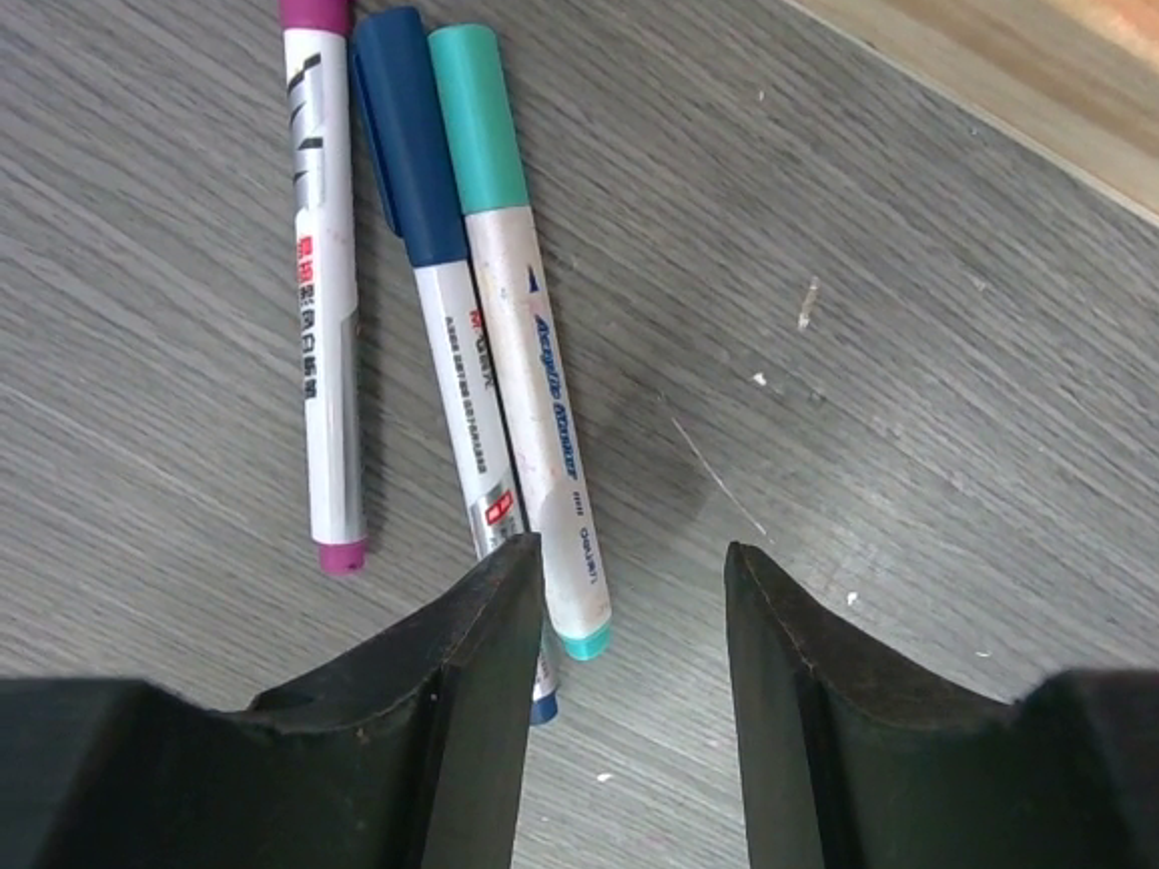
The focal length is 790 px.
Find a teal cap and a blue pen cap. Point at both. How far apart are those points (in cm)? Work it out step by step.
Teal cap: pixel (470, 87), depth ≈ 13.4 cm
Blue pen cap: pixel (394, 83), depth ≈ 13.4 cm
Gap across the image ≈ 1.3 cm
Depth gap = 13.4 − 13.4 = 0.0 cm
Straight-line distance = √(gap across the image² + depth gap²) = √(1.3² + 0.0²) = 1.3 cm
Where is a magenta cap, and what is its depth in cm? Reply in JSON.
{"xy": [313, 13], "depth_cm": 12.8}
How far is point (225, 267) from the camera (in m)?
0.149
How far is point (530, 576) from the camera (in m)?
0.130
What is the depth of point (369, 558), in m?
0.168
